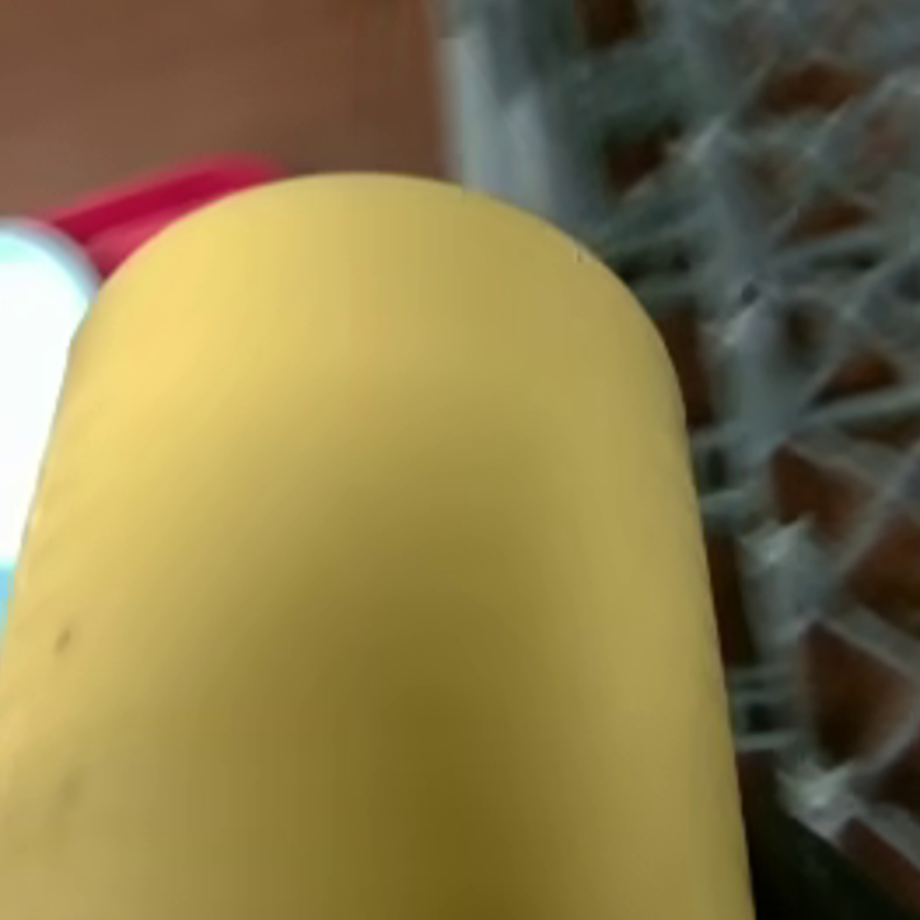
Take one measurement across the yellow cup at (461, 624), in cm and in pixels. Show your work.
Actual size ≈ 5.5 cm
Edge pixels: (8, 624), (711, 624)
Apparent size = 711 - 8 = 703 px
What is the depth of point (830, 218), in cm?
34.0
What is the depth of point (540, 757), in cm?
7.2
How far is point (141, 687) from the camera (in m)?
0.075
